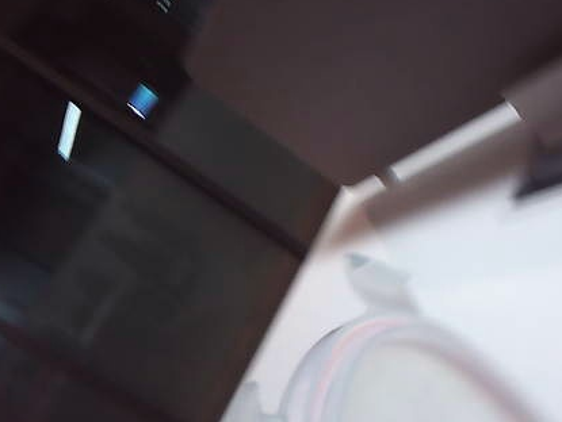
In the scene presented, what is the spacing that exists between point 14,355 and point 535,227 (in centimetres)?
274.5

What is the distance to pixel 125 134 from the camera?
296.2 cm

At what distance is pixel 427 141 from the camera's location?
2.526 ft

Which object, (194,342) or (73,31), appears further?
(73,31)

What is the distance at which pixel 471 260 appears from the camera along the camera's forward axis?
0.590 metres

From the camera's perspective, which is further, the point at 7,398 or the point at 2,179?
the point at 2,179

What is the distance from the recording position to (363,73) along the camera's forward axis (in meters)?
0.700

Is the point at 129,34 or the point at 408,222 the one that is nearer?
the point at 408,222

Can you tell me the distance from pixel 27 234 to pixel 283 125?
100.44 inches

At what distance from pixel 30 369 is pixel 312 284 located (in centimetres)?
225.9

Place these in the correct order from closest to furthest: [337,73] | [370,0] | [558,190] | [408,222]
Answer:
[558,190] → [370,0] → [337,73] → [408,222]

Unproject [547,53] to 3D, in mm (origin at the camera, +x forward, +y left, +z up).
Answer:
(571, -249, 147)

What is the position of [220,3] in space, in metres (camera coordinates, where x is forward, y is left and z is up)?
(0.689, 0.066, 0.226)

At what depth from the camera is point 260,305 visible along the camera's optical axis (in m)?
3.103

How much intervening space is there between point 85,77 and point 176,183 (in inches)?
35.21

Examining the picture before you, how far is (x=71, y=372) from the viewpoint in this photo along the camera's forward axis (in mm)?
2854

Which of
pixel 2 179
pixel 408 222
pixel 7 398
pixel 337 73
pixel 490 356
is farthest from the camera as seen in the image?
pixel 2 179

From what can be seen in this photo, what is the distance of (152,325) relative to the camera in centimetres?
297.1

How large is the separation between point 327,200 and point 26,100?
154.1cm

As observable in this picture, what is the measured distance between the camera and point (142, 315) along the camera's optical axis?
9.730 ft

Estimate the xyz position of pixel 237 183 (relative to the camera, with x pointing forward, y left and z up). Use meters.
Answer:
(3.096, 0.215, 0.138)

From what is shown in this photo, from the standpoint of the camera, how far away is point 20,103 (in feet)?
10.078

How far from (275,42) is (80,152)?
259.6 centimetres
